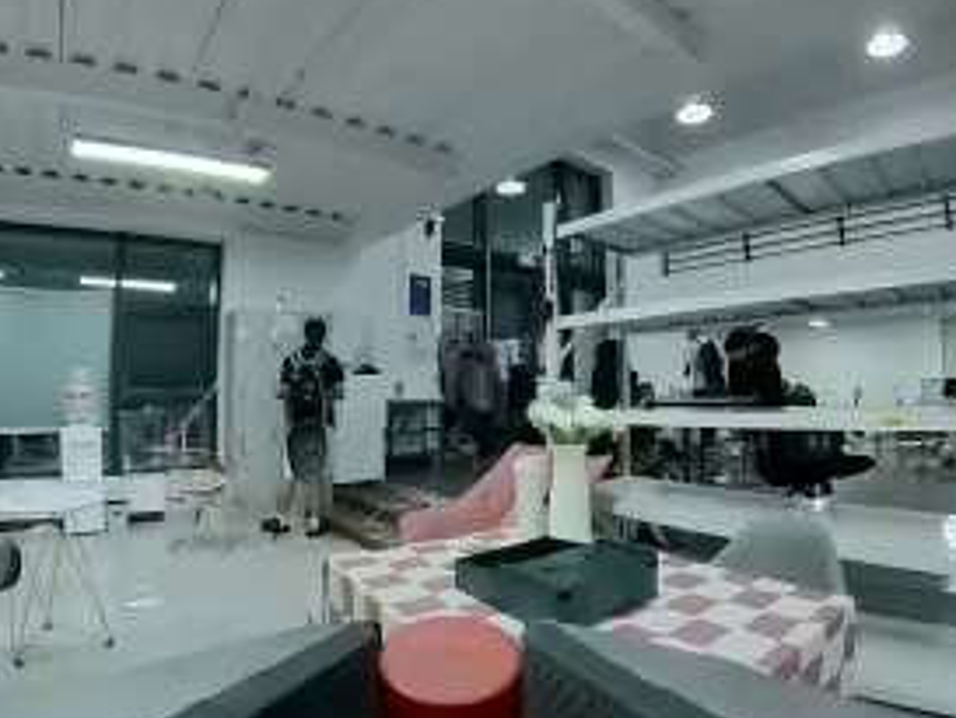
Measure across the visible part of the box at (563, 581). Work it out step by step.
Real size ≈ 33.9 cm
Edge pixels: (456, 581), (656, 581)
Size in the image = 656 - 456 = 200 px
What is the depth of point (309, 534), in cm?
405.0
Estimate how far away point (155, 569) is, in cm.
307.9
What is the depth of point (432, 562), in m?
1.07
